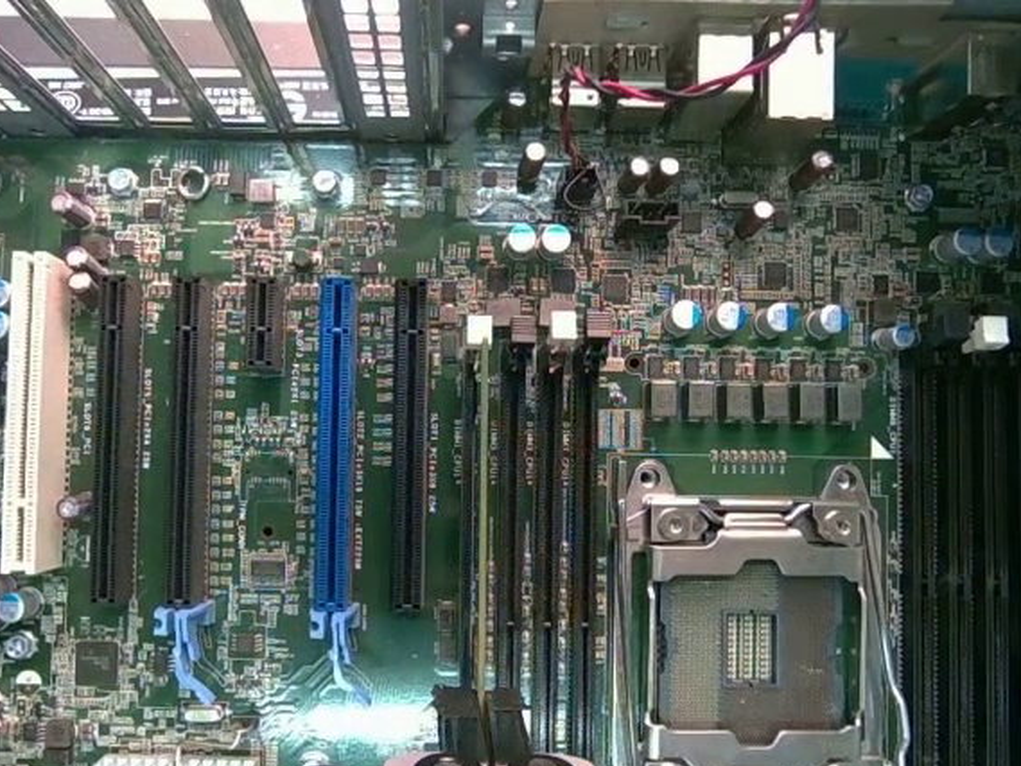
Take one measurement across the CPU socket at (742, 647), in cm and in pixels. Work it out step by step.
Actual size ≈ 7.7 cm
Edges: (613, 645), (888, 650)
Size in the image = √((888 − 613)² + (650 − 645)²) = 275 px
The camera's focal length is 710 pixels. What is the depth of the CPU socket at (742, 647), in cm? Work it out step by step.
Distance from the camera = focal length × actual size ÷ size in the image = 710 × 7.7 ÷ 275 = 19.9 cm
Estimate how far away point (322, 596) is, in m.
0.19
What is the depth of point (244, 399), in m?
0.20
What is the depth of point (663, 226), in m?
0.20
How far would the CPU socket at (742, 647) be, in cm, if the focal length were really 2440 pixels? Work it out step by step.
Distance from the camera = focal length × actual size ÷ size in the image = 2440 × 7.7 ÷ 275 = 68.3 cm
